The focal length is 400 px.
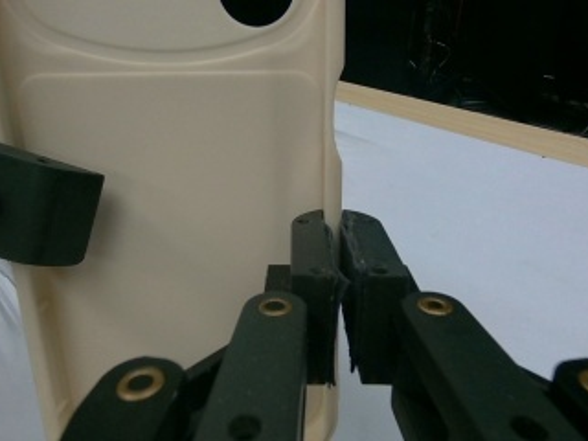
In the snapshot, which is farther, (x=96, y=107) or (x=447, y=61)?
(x=447, y=61)

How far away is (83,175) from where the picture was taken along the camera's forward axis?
8.9 centimetres

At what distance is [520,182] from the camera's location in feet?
0.994

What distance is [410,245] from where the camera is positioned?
26.0 cm

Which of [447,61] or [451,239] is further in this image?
[447,61]

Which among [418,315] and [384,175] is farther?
[384,175]

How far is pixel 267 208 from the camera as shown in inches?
3.67

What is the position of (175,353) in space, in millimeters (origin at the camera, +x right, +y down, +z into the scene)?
(-30, 34, 101)

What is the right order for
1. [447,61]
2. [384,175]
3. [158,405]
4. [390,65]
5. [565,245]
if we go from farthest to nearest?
[447,61] > [390,65] > [384,175] > [565,245] > [158,405]

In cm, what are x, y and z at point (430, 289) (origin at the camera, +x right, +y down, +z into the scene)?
(7.9, 4.0, 23.0)

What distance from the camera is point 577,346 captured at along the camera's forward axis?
0.194 m

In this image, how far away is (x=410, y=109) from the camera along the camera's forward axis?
0.466 metres

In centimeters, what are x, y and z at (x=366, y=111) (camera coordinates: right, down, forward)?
(7.8, -11.7, 42.6)

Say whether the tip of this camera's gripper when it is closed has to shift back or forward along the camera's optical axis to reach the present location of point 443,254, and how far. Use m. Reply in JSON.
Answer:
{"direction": "forward", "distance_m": 0.139}

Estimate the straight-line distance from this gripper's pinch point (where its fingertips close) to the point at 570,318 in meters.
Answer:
0.170

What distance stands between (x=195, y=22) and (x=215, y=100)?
1.6 centimetres

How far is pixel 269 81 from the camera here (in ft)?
0.281

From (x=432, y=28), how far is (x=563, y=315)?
181.7cm

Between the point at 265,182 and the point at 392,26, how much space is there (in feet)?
5.344

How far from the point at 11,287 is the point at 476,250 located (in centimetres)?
30.0

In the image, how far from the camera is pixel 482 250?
0.250m

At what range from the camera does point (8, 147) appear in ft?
0.282

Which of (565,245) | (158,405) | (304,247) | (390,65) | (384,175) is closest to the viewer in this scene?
(158,405)

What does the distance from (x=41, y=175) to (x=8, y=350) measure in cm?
19.3

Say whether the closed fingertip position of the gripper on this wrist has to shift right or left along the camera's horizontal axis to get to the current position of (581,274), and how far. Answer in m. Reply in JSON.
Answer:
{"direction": "right", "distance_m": 0.157}

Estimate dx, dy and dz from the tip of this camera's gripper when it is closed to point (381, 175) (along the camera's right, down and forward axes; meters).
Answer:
(0.061, -0.043, 0.215)

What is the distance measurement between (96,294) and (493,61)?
190.2cm
